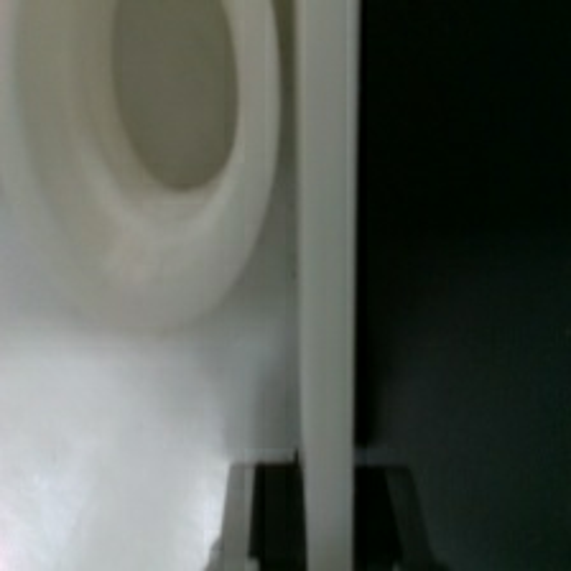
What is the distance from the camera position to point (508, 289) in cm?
9.6

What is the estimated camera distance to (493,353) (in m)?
0.099

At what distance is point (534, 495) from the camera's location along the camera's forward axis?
0.351 ft

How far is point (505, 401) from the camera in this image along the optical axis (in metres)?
0.101

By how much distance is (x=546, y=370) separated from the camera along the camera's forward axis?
100mm

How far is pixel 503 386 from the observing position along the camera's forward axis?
101 mm

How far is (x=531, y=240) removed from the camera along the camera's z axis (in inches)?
3.69

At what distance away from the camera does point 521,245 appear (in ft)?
0.308
